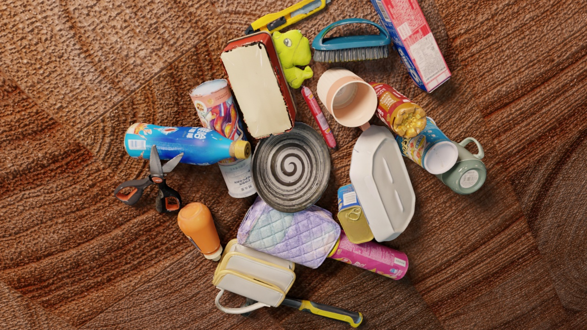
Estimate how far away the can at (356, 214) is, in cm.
89.5
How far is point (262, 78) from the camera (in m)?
0.686
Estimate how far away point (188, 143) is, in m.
0.681
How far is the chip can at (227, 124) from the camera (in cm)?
77.1
